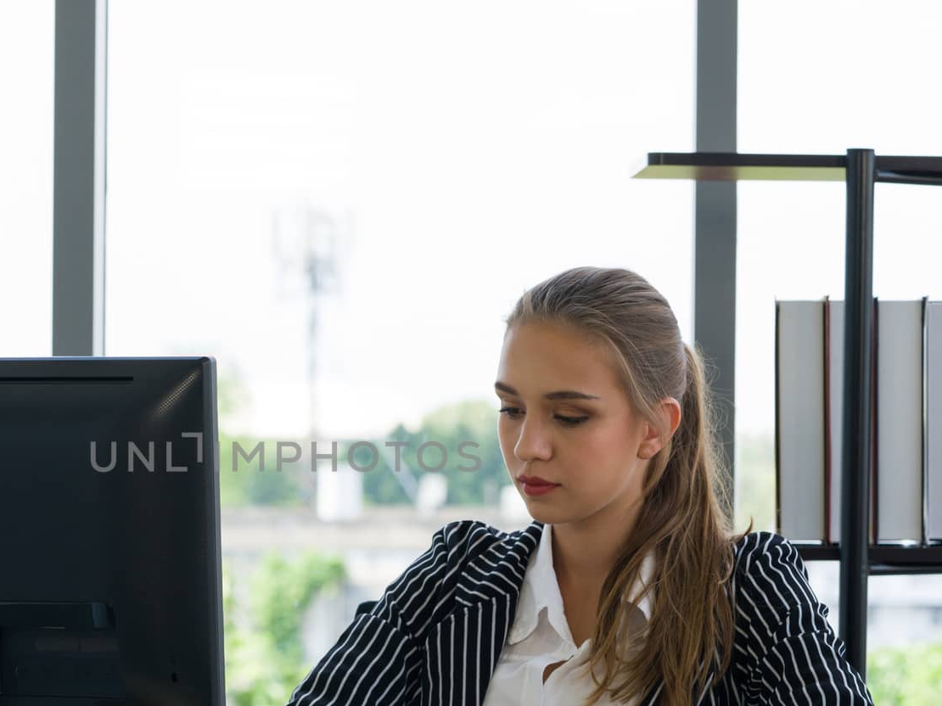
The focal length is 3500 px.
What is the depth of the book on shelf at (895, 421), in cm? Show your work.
Opposite edges: (898, 299), (897, 543)
True span ≈ 25.9 cm
Apparent span = √((898 - 897)² + (543 - 299)²) = 244 px
Depth = focal length · true span / apparent span = 3500 · 25.9 / 244 = 371.5 cm
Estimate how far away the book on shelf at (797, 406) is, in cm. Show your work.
Opposite edges: (800, 301), (802, 542)
True span ≈ 25.8 cm
Apparent span = √((802 - 800)² + (542 - 301)²) = 241 px
Depth = focal length · true span / apparent span = 3500 · 25.8 / 241 = 374.7 cm
